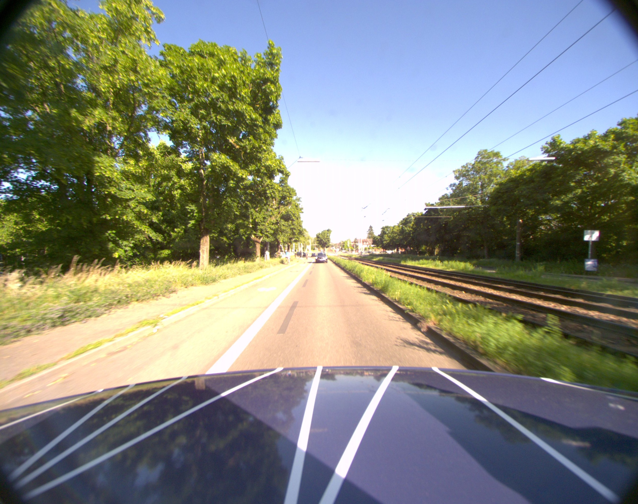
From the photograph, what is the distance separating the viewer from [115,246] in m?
11.5

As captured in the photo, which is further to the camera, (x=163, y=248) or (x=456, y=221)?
(x=456, y=221)

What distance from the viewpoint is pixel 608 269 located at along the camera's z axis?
18.6 m

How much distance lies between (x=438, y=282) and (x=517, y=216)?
60.2ft

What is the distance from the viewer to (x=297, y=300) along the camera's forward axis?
7.96m

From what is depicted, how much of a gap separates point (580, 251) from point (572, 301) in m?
22.0

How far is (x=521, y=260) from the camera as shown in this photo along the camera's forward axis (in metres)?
26.6

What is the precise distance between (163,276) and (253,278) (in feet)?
16.0

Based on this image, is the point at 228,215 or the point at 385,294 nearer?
the point at 385,294

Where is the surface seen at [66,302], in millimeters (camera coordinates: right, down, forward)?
(-5766, 1095, 5097)

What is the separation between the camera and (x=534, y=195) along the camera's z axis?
18.7 metres

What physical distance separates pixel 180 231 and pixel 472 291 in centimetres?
2183

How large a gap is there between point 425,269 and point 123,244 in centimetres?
2168

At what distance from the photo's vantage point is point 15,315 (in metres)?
4.40

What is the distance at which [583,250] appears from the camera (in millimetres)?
20838

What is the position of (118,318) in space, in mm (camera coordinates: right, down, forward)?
(-5068, 1597, 5627)

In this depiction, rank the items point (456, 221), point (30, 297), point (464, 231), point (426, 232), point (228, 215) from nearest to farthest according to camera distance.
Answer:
1. point (30, 297)
2. point (228, 215)
3. point (456, 221)
4. point (464, 231)
5. point (426, 232)

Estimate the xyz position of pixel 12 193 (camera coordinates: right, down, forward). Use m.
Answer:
(-12.35, -2.45, 8.98)

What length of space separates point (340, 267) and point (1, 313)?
2031cm

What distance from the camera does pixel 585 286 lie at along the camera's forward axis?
8463 millimetres

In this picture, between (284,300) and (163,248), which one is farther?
(163,248)

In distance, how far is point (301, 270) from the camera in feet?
68.1

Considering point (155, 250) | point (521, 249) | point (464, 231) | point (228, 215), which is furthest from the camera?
point (464, 231)
